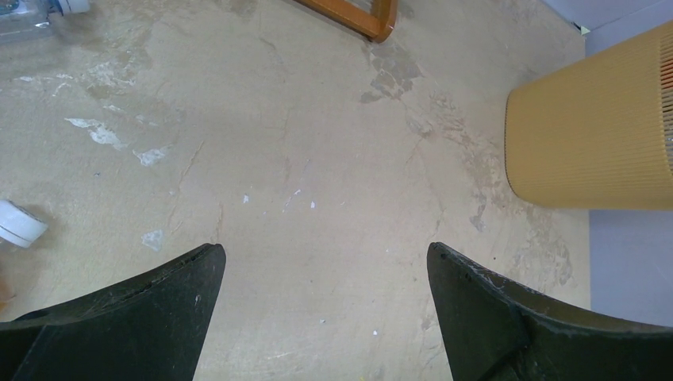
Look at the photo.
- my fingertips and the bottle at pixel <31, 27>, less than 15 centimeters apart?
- No.
